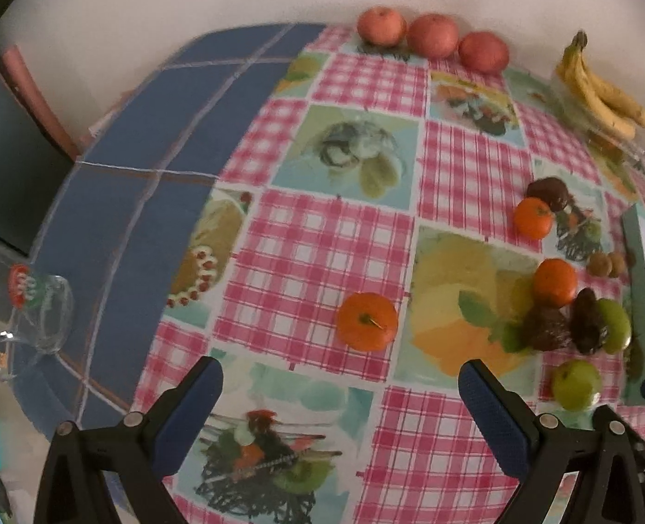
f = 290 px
the spot at pixel (361, 245) depth (from camera): 20.4 centimetres
distance camera to the spot at pixel (159, 300): 19.7 centimetres
distance from camera to the spot at pixel (450, 402): 15.7 centimetres
the spot at pixel (560, 226)/the spot at pixel (226, 464) closer to camera: the spot at pixel (226, 464)
